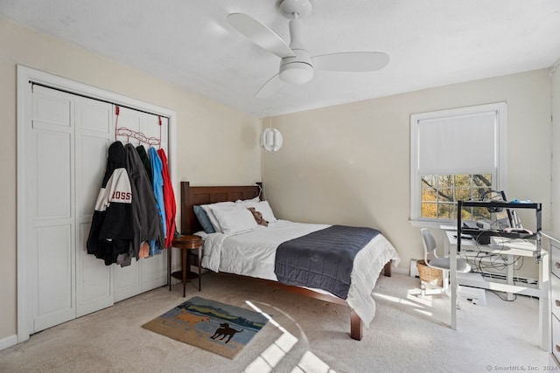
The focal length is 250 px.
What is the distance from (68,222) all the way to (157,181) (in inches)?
33.7

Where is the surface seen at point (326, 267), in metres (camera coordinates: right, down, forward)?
(0.41, 0.71, 2.20)

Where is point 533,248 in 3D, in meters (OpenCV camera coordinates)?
(2.03, 0.50, 2.01)

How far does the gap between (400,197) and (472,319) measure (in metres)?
1.59

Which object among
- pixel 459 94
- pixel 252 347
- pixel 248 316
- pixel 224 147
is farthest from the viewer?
pixel 224 147

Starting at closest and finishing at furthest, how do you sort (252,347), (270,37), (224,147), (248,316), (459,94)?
(270,37) < (252,347) < (248,316) < (459,94) < (224,147)

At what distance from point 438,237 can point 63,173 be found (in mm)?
4195

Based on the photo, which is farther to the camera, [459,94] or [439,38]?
[459,94]

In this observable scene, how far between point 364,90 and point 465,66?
1.10 meters

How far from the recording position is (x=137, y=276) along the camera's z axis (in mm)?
2838

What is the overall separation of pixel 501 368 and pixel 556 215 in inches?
73.7

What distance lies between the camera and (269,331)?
83.8 inches

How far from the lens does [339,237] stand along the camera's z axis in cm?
286

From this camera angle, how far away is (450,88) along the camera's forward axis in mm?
3176

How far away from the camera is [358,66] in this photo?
1.96 metres

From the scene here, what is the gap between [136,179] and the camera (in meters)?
2.58

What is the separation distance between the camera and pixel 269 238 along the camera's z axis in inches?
110

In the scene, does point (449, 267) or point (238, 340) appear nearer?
point (238, 340)

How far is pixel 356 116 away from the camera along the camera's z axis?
380cm

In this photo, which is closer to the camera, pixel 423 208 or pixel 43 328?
pixel 43 328

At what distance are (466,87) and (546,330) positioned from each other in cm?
261

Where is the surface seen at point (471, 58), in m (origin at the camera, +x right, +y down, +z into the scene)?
(1.91, -1.29, 2.51)

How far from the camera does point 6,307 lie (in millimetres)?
1925
